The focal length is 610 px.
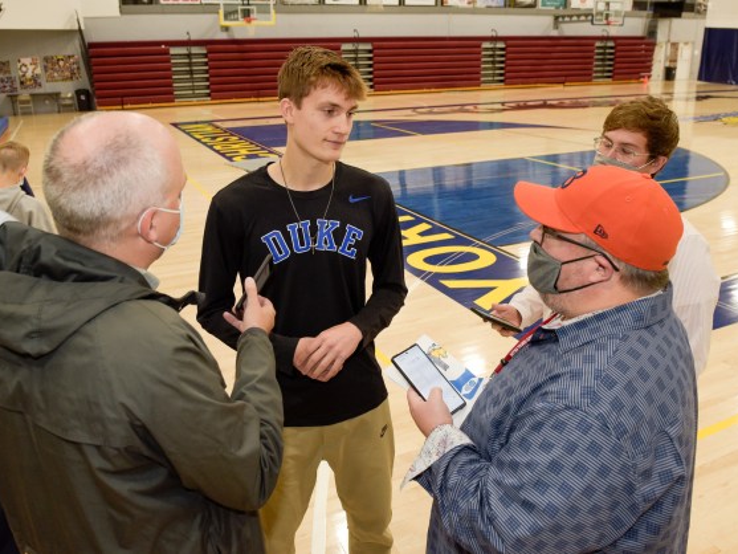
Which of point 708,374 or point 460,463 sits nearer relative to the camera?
point 460,463

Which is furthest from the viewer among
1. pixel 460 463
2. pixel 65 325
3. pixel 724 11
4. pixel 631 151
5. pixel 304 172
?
pixel 724 11

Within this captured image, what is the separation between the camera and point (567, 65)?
26.1 meters

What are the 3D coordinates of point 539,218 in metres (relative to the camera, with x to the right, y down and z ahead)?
(0.46, -0.16, 1.65)

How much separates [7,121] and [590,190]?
58.9 ft

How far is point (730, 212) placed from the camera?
840 cm

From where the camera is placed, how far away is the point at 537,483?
4.27 feet

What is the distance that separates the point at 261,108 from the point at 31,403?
65.3ft

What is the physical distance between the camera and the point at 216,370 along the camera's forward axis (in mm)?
1439

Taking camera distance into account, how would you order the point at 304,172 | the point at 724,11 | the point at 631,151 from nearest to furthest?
the point at 304,172, the point at 631,151, the point at 724,11

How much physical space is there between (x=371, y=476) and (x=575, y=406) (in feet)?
4.83

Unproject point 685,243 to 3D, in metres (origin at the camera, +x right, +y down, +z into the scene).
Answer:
(1.22, -0.13, 2.39)

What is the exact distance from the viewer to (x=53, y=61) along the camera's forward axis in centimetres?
1928

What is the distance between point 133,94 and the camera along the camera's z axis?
787 inches

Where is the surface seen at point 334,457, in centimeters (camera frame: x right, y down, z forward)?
(-14, 75, 255)

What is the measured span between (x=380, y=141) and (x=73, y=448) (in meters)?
13.1

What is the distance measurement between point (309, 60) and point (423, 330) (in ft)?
10.6

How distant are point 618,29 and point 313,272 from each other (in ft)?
98.2

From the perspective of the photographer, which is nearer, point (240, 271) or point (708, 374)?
point (240, 271)

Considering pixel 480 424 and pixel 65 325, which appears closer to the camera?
pixel 65 325

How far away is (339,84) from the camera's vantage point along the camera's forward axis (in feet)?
8.07

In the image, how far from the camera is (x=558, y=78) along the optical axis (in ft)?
85.9

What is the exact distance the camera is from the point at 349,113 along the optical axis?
254 cm
